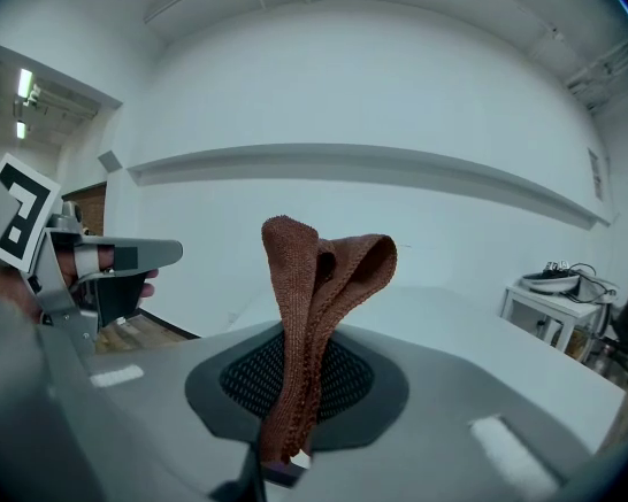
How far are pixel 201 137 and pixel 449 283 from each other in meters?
1.703

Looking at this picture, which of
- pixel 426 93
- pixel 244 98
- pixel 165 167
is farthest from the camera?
pixel 165 167

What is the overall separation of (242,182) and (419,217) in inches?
40.48

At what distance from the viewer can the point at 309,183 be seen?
0.890 m

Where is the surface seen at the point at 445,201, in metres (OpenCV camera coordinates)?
(0.731, -0.259, 0.812)

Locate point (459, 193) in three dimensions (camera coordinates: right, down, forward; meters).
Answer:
(0.829, -0.307, 0.793)

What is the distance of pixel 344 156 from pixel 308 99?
36.4 cm

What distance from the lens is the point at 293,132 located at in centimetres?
74.1

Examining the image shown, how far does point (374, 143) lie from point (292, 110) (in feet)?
1.479

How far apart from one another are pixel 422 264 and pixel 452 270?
0.202 metres

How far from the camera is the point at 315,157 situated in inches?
34.09

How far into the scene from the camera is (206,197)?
38.81 inches

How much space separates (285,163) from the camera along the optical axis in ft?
2.929

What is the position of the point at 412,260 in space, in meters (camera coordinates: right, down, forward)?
(0.531, 0.056, 0.877)

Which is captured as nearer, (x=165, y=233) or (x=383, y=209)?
(x=383, y=209)

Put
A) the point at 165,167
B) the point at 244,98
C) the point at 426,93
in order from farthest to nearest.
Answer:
the point at 165,167 > the point at 244,98 > the point at 426,93

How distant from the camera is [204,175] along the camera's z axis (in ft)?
3.183

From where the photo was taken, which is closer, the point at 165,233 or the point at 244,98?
the point at 244,98

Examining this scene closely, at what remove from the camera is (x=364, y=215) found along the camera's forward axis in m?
0.878

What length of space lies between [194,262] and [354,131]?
4.152ft

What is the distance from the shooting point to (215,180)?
37.92 inches

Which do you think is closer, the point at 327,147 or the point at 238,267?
the point at 327,147

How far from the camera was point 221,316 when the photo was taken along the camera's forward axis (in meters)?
1.084
